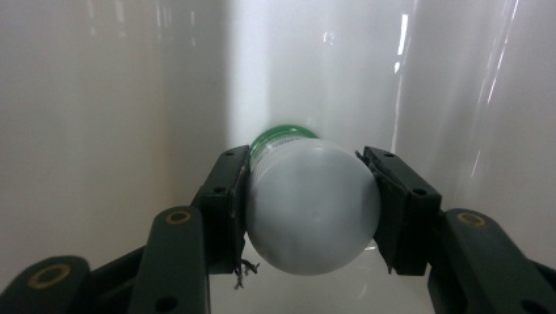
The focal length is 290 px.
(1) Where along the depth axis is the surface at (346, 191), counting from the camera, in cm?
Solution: 8.3 cm
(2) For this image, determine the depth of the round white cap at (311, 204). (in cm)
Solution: 8.3 cm
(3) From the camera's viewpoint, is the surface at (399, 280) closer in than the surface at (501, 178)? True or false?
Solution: false
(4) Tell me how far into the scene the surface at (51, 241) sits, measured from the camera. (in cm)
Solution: 16.6 cm
